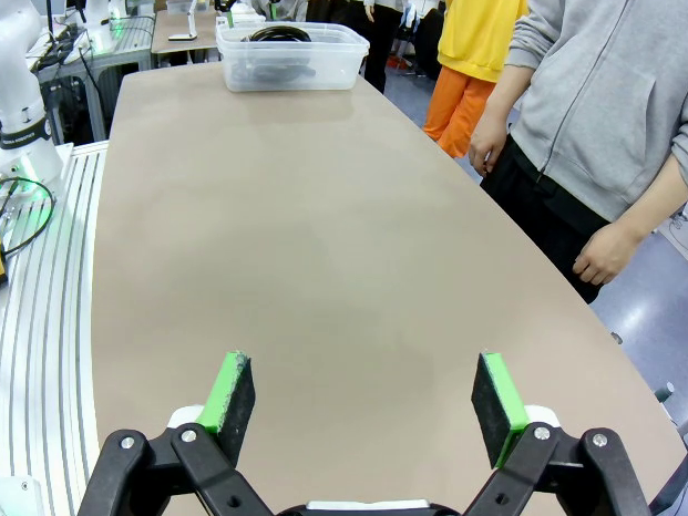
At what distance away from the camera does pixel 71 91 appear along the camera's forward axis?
2014 millimetres

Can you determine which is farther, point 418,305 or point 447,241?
point 447,241

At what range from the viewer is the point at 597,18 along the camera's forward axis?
1.629 ft

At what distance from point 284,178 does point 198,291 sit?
0.239 m

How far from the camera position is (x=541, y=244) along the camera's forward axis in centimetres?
76.1

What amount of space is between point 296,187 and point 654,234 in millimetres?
3025

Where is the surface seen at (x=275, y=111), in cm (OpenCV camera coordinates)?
(-13.5, -28.9, 74.7)

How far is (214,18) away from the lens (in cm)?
193.1

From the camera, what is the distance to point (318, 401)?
0.345m

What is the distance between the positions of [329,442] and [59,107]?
2.558 metres

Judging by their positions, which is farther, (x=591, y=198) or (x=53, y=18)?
(x=53, y=18)

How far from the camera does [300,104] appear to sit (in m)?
0.783

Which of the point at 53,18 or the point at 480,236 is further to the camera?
the point at 53,18

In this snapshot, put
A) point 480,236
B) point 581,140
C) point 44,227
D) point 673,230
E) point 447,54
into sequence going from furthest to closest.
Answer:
point 673,230 > point 447,54 > point 44,227 > point 581,140 > point 480,236

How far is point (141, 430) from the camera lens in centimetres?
29.6

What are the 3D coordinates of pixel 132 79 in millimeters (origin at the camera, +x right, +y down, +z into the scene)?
(-522, -443, 825)

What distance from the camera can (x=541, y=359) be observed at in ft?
1.335

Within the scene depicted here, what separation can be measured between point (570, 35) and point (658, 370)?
1.765 metres

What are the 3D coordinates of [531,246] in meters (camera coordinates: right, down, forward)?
(0.277, -0.018, 0.550)

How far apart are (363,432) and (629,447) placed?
30.7 centimetres

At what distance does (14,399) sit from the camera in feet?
1.318

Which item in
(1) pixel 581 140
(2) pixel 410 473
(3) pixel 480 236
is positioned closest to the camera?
(2) pixel 410 473

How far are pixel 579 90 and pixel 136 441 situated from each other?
75.1 cm
